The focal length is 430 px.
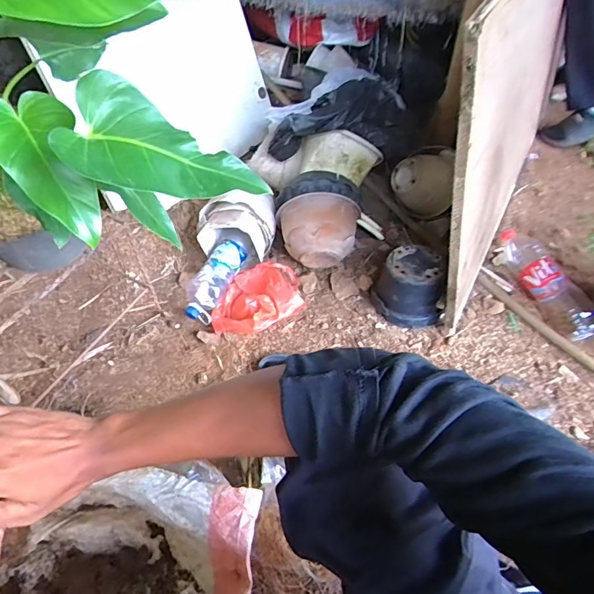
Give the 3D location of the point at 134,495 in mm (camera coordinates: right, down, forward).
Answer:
(-268, 327, 704)

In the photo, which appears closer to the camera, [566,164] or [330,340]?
[330,340]

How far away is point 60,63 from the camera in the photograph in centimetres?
66.1

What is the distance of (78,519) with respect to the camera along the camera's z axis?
75.7cm

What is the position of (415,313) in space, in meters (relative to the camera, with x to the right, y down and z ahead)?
(0.270, 0.037, 0.971)

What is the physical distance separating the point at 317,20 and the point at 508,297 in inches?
42.99

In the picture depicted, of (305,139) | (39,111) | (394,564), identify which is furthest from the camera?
(305,139)

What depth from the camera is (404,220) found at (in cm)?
123.5

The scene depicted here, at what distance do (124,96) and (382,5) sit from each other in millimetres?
1071

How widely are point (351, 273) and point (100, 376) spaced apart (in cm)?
65.8

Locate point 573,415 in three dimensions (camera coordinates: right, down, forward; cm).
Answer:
(53.4, 22.8, 82.7)

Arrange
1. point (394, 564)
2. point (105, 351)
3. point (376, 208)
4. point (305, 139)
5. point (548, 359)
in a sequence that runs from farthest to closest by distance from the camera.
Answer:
point (376, 208) > point (305, 139) > point (105, 351) > point (548, 359) > point (394, 564)

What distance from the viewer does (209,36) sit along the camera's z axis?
133.6 cm

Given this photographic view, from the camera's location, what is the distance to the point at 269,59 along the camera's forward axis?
1620 mm

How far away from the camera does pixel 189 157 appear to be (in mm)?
462

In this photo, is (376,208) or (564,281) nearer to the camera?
(564,281)

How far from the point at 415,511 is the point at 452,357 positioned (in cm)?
65.9

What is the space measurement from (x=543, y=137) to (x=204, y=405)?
4.604 ft

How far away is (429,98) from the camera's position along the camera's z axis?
1.313 metres

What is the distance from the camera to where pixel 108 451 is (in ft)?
1.205

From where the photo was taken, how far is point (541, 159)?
126.9 centimetres

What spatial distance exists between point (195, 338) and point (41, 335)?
0.393 m

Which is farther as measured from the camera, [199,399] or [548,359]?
[548,359]
